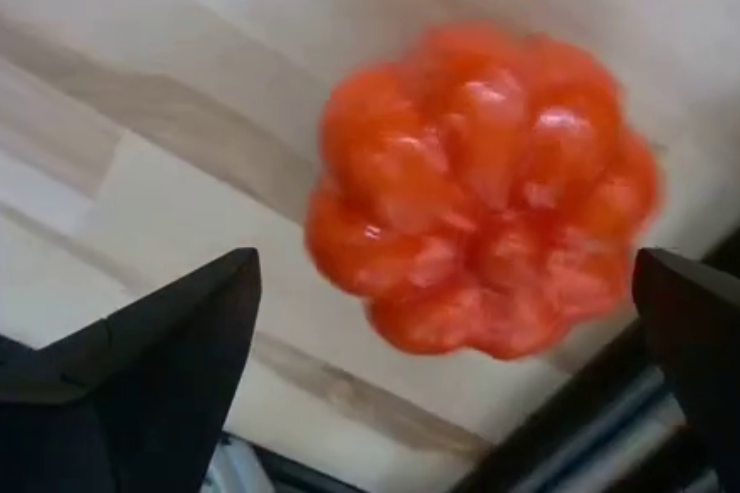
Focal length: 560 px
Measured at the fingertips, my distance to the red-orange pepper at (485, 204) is 15 mm.
